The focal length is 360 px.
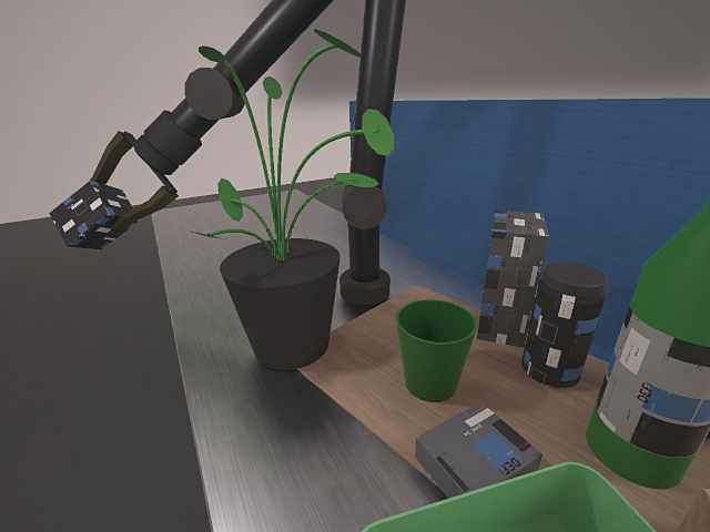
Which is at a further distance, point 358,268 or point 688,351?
point 358,268

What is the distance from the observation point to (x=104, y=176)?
57.0 cm

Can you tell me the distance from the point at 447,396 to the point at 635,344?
187 mm

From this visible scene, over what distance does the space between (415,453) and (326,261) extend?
22.9 centimetres

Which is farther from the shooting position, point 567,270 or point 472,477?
point 567,270

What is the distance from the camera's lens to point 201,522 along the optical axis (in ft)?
3.20

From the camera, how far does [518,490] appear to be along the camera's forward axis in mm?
264

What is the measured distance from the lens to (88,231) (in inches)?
21.16

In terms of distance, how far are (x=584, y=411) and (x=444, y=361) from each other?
167 millimetres

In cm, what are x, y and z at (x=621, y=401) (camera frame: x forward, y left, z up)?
(30.6, -22.6, -11.5)

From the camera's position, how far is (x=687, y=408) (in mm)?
273

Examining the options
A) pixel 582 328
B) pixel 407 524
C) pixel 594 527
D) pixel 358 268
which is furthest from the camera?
pixel 358 268

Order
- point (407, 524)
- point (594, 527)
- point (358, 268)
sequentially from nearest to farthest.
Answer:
point (407, 524)
point (594, 527)
point (358, 268)

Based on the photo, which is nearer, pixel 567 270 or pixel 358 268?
pixel 567 270

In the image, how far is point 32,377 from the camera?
151.5 cm

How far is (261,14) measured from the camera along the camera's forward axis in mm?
473

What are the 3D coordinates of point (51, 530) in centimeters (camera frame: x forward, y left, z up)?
(96.8, 81.5, -71.0)

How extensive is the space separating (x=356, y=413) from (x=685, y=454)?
0.935 ft

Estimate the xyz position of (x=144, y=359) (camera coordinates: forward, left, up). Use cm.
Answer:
(160.1, 93.3, -41.6)

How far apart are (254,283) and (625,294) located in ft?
2.23

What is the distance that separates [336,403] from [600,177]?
629mm

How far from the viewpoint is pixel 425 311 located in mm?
435

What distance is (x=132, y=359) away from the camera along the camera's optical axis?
5.259 feet
